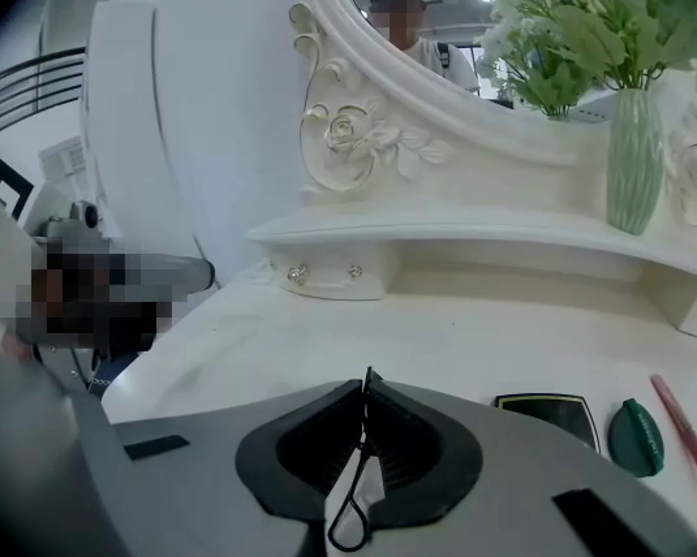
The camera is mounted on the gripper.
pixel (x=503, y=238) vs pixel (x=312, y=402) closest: pixel (x=312, y=402)
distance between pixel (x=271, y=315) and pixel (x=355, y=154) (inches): 9.1
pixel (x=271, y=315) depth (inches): 9.2
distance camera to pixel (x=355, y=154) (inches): 9.3
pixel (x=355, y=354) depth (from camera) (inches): 6.3
